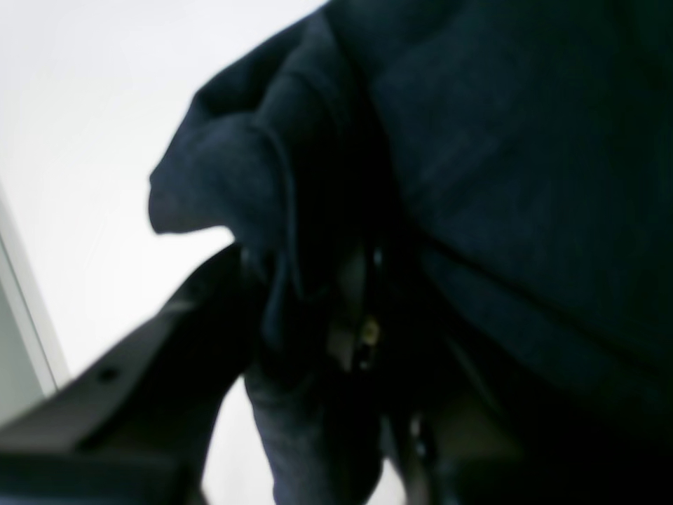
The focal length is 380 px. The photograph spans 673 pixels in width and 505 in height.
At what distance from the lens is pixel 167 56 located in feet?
0.471

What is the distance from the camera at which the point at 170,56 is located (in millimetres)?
143

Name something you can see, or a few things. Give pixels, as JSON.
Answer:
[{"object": "t-shirt", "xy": [552, 176]}]

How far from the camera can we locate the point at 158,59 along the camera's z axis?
14.6 cm

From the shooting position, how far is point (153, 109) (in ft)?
0.516
